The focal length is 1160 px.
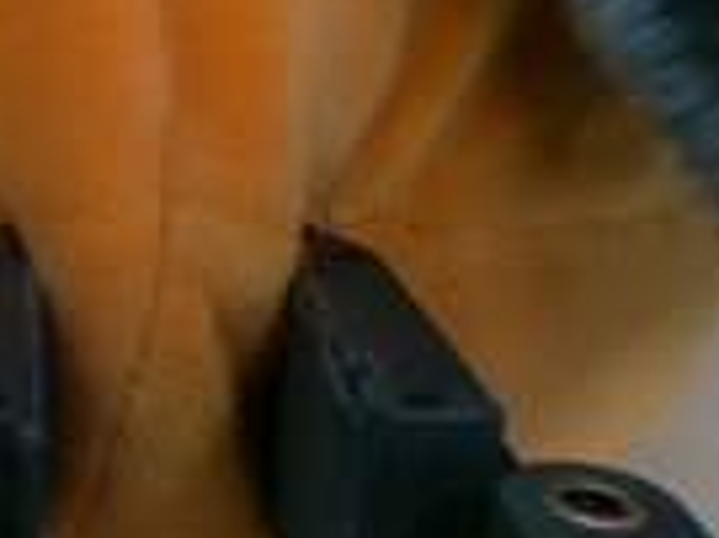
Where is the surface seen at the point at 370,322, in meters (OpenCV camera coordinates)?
(0.000, 0.004, 0.089)

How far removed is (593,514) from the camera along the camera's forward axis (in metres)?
0.077

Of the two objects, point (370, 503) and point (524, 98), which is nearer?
point (370, 503)

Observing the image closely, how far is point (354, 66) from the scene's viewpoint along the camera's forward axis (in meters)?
0.102

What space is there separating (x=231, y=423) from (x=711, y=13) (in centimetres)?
4.5

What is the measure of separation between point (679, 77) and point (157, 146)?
36 millimetres

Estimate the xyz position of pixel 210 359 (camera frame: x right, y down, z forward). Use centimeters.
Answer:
(-1.2, 0.7, 9.2)

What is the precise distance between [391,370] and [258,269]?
15 mm

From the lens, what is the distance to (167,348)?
0.296 ft

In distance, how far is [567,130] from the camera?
128 millimetres

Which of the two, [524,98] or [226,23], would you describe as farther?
[524,98]

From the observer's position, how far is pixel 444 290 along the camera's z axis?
113 mm

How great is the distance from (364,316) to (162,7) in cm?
3.1

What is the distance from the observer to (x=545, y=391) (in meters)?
0.125

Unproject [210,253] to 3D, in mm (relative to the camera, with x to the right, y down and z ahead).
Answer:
(-12, -1, 90)

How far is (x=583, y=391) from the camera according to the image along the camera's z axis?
0.129 meters

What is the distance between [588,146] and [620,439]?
0.038m

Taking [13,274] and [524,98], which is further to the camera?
[524,98]

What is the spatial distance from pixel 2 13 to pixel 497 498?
0.055 metres

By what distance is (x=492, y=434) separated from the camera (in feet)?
0.260

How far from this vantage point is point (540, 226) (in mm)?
113
